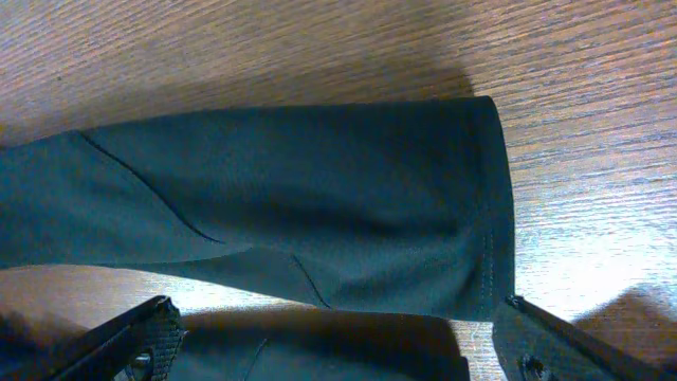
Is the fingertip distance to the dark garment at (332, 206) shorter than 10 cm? yes
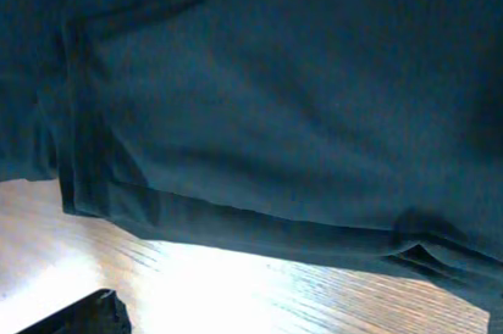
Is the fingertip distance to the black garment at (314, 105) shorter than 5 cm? no
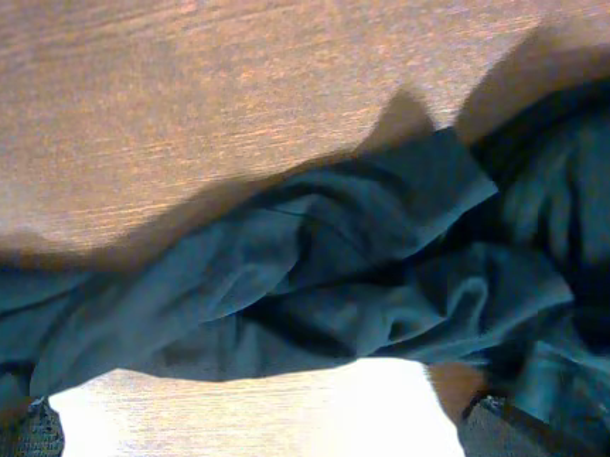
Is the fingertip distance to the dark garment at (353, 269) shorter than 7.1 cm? no
